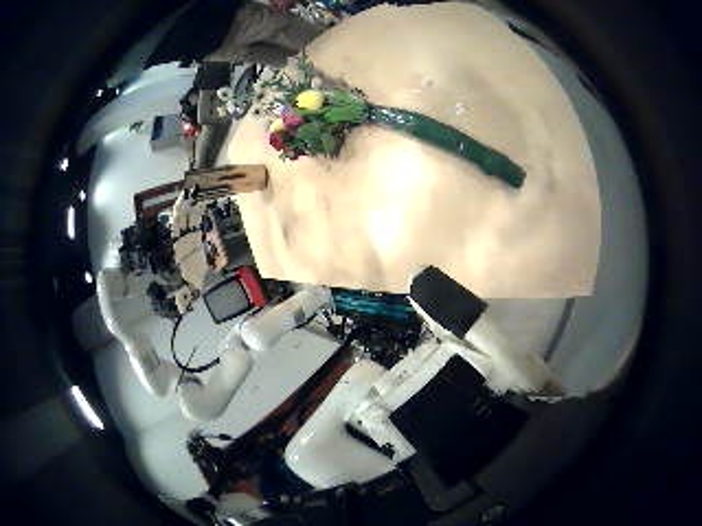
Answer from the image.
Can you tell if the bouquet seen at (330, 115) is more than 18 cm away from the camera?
yep
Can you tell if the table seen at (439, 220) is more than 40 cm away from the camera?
nope
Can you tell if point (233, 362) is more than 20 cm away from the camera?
yep
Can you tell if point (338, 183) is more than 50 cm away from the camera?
nope
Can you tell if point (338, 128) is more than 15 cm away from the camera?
yep
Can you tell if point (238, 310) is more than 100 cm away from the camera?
yep
